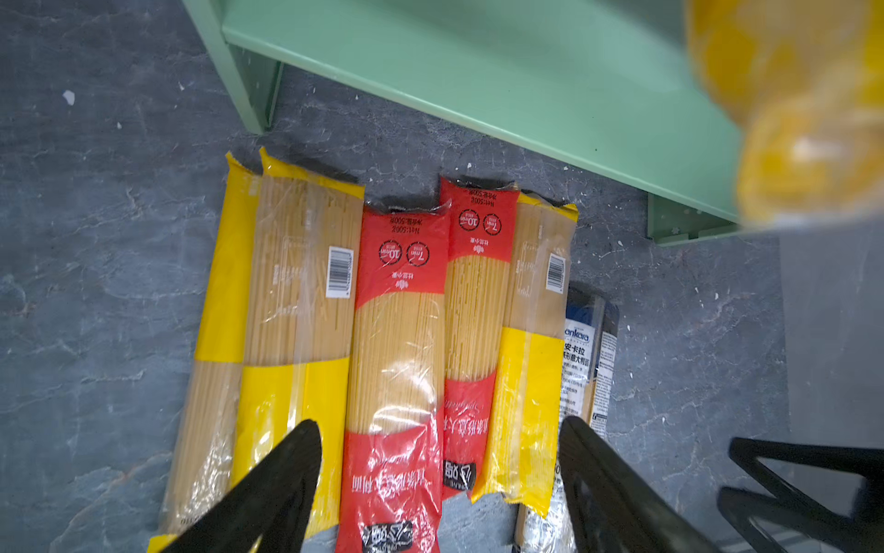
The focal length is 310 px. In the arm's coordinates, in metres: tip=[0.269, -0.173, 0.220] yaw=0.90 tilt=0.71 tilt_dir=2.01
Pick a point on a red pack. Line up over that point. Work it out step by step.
Red pack: pixel (397, 335)
Where the gripper would land: (366, 363)
Error right in the image: about 0.025 m
Error up in the image: about 0.022 m
Image right, in the arm's axes = (cos(yaw), sin(yaw)) = (cos(0.90), sin(0.90)) = (0.622, 0.783)
Image up, in the arm's axes = (-sin(yaw), cos(yaw)) = (-0.783, 0.622)
Move = error right * image right + error up * image up = 0.025 * (0.622, 0.783) + 0.022 * (-0.783, 0.622) = (-0.002, 0.033) m
Target = tip + move = (0.269, -0.173) + (-0.002, 0.033) = (0.267, -0.140) m
Distance to move = sqrt((-0.002)^2 + 0.033^2) = 0.033 m
Lined up to begin with (within 0.02 m)? 0.033 >= 0.02, so no
